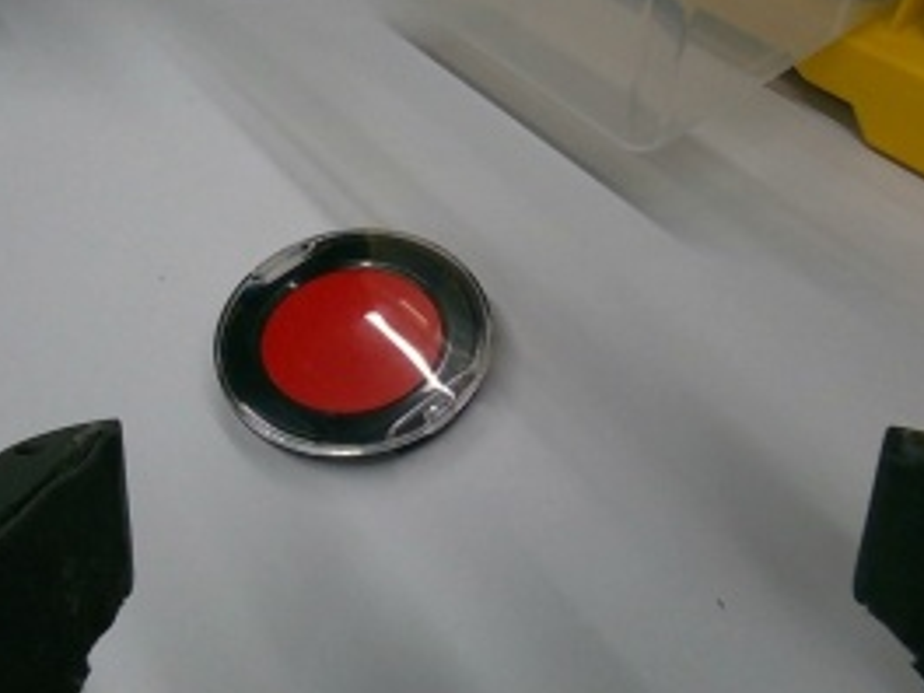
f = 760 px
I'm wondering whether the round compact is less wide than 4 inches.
yes
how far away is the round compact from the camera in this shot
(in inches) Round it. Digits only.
7
